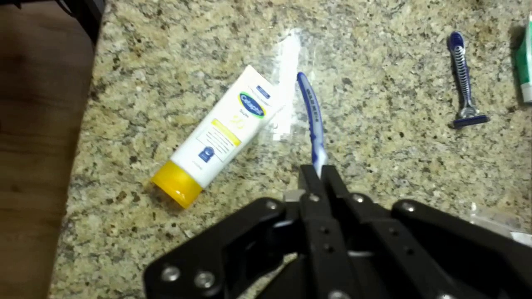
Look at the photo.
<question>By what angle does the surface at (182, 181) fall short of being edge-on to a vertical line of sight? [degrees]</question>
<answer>83</answer>
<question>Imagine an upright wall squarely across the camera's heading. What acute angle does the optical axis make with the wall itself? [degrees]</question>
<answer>14</answer>
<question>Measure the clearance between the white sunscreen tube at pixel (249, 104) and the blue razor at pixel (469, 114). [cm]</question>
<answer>22</answer>
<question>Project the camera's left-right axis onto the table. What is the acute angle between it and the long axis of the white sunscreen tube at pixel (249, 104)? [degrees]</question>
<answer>51</answer>
